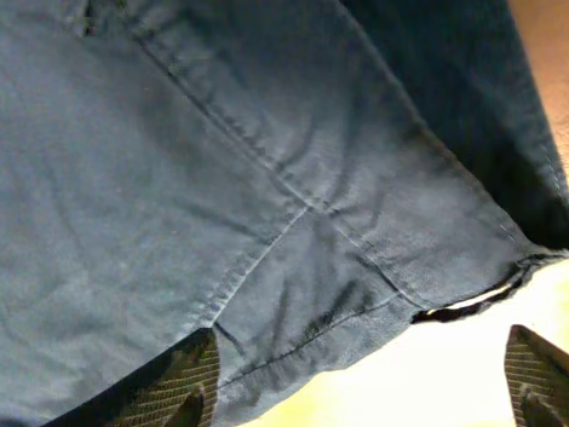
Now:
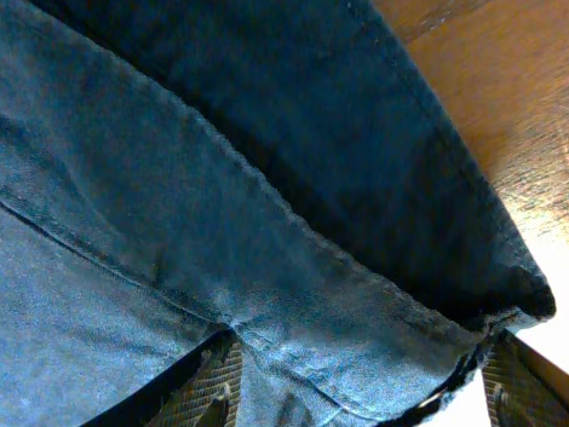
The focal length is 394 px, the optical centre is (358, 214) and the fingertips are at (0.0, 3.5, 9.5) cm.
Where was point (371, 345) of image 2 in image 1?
[439, 239]
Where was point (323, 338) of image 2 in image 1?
[401, 230]
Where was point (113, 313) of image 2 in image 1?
[227, 193]
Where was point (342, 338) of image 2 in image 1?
[417, 231]
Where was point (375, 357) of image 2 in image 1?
[440, 250]
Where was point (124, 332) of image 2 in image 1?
[229, 210]
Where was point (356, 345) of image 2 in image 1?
[427, 238]
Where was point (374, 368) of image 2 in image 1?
[436, 259]
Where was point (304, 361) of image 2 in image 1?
[379, 249]
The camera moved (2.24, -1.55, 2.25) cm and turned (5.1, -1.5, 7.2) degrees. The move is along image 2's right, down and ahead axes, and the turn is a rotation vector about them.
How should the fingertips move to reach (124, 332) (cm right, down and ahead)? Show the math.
Same point in image 1: (229, 210)
Lens distortion: small
With the camera's turn undone = (229, 210) rotated by (-5.1, 1.5, -7.2) degrees = (242, 260)
Parallax in x = 242 - 124 = 118 px
Pixels from centre = 242 - 358 = -116 px
Depth = (focal length · move right - pixels from centre · move ahead) / parallax = (394 · 2.24 - (-116) · 2.25) / 118 = (882.56 - (-261)) / 118 = 1143.56 / 118 = 9.7 cm
Right of the camera = (x - centre x) · depth / focal length = (124 - 358) · 9.7 / 394 = -5.8 cm
Down from the camera = (y - centre y) · depth / focal length = (332 - 214) · 9.7 / 394 = 2.9 cm
From the fingertips = (right, down, depth) - fingertips = (-5.8, 2.9, 9.7) - (0.0, 3.5, 9.5) = (-5.8, -0.6, 0.2) cm
Between the fingers? no
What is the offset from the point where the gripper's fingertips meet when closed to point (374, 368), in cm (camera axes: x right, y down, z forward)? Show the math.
Same point in image 1: (436, 259)
Lens distortion: small
With the camera's turn undone = (436, 259) rotated by (-5.1, 1.5, -7.2) degrees = (455, 284)
Parallax in y = 284 - 368 = -84 px
Pixels from centre = 284 - 214 = 70 px
Depth = (focal length · move down - pixels from centre · move ahead) / parallax = (394 · (-1.55) - 70 · 2.25) / (-84) = (-610.7 - 157.5) / (-84) = -768.2 / (-84) = 9.1 cm
Right of the camera = (x - centre x) · depth / focal length = (374 - 358) · 9.1 / 394 = 0.4 cm
Down from the camera = (y - centre y) · depth / focal length = (368 - 214) · 9.1 / 394 = 3.6 cm
From the fingertips = (right, down, depth) - fingertips = (0.4, 3.6, 9.1) - (0.0, 3.5, 9.5) = (0.4, 0.1, -0.4) cm
Between the fingers? yes
